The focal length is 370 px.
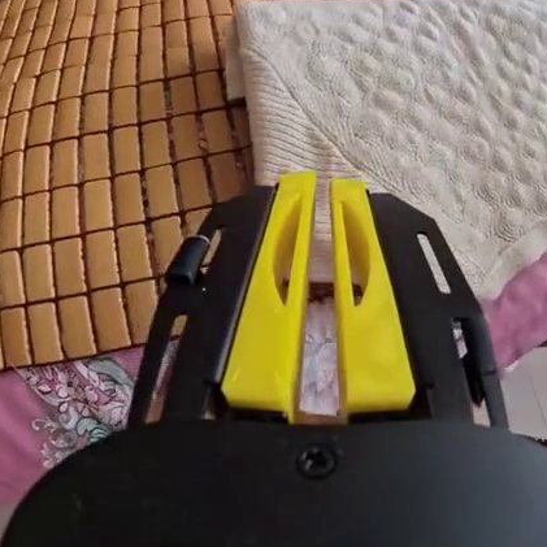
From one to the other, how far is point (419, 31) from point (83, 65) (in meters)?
0.303

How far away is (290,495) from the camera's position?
0.171 feet

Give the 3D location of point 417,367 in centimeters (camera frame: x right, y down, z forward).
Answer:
(2.8, 2.0, 7.0)

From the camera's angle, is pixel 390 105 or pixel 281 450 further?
pixel 390 105

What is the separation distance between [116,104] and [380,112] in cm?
21.2

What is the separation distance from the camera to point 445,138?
0.797 feet

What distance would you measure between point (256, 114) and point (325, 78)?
0.061 m

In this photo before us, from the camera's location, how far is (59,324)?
228 millimetres

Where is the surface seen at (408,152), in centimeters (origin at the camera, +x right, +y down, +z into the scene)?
(9.8, -8.5, 24.2)

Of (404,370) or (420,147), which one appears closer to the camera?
(404,370)

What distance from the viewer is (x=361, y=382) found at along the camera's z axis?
7.0 centimetres

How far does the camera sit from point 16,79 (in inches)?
10.51

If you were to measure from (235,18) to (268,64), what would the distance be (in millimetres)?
57

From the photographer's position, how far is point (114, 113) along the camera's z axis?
0.261 metres

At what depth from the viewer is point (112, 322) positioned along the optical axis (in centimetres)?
23.2

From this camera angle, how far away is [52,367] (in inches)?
8.96

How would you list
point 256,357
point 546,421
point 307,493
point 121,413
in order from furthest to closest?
1. point 546,421
2. point 121,413
3. point 256,357
4. point 307,493

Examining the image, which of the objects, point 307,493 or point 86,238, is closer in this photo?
point 307,493

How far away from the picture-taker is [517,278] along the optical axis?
246 millimetres

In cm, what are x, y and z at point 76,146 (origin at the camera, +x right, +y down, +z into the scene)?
(-15.7, -8.8, 25.3)

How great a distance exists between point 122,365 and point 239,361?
0.609 ft

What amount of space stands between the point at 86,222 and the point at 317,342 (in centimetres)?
17.5

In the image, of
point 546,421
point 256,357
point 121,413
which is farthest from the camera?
point 546,421
